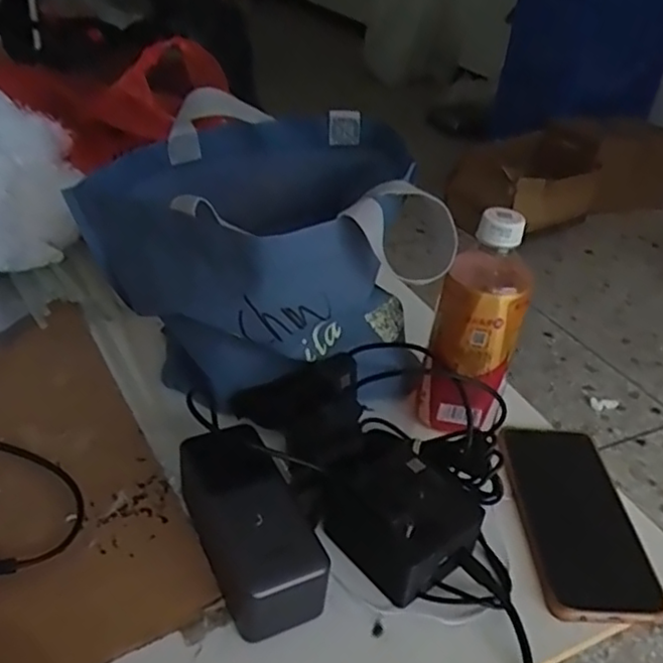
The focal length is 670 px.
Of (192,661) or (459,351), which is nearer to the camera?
(192,661)

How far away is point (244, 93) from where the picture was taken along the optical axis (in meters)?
1.067

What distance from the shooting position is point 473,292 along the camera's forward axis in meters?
0.485

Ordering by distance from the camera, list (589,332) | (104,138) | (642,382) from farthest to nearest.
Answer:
(589,332) > (642,382) > (104,138)

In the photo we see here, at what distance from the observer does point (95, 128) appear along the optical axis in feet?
2.752

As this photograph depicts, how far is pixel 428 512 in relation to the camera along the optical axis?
1.365ft

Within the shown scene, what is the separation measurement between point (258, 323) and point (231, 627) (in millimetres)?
191

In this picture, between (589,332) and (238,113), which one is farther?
(589,332)

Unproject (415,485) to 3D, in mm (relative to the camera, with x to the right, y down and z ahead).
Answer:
(53, 98, 423)

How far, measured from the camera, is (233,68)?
106.4 cm

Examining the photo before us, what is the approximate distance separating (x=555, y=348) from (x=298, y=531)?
6.629 ft

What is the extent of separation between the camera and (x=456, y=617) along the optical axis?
0.416 metres

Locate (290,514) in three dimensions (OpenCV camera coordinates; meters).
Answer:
(-0.025, 0.111, 0.404)

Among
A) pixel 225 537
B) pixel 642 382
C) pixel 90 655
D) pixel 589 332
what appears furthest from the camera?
pixel 589 332

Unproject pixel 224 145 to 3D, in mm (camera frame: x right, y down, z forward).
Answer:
(-88, -152, 545)

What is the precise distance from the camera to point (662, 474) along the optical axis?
1764mm

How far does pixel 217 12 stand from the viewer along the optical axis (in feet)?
3.299

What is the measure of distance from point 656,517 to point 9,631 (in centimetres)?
161.9

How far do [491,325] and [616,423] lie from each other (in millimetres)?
1633

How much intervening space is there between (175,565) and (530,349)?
1.996m

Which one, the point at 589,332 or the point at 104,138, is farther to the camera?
the point at 589,332

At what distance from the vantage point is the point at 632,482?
67.42 inches

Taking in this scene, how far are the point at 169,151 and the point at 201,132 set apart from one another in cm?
2.9
